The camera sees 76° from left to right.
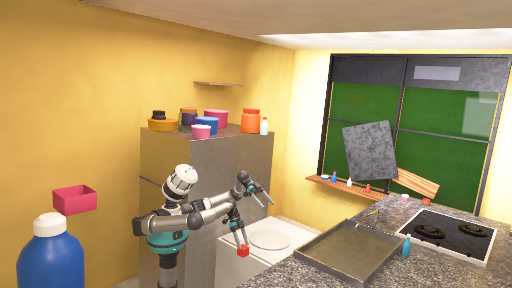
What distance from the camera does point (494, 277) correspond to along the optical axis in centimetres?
236.7

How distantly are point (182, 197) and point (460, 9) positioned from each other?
2.013m

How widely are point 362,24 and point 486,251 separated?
83.85 inches

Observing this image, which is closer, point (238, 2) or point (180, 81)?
point (238, 2)

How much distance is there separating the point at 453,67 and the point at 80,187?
3878 mm

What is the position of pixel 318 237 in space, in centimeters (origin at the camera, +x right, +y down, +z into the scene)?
(51.1, 76.5, 266.9)

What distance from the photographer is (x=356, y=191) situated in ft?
13.829

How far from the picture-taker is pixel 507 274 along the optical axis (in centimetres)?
242.2

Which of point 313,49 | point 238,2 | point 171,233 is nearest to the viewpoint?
point 171,233

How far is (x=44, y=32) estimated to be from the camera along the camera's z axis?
2503mm

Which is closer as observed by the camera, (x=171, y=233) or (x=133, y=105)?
(x=171, y=233)

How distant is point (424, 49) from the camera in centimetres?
384.6

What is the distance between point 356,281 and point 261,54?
3187 millimetres

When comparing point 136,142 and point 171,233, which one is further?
point 136,142

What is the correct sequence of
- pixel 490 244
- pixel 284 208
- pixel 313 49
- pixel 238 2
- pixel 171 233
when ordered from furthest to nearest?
1. pixel 284 208
2. pixel 313 49
3. pixel 490 244
4. pixel 238 2
5. pixel 171 233

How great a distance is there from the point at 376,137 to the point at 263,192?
265.3cm

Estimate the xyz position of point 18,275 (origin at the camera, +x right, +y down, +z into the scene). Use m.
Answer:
(-1.457, 0.807, 2.002)

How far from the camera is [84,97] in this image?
9.214 feet

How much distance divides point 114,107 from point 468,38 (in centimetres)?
329.5

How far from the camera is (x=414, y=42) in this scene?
11.234 feet

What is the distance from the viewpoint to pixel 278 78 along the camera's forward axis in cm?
481.3

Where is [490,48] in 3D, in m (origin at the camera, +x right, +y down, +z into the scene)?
(2.462, -1.003, 3.425)

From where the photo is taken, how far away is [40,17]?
2.467 meters
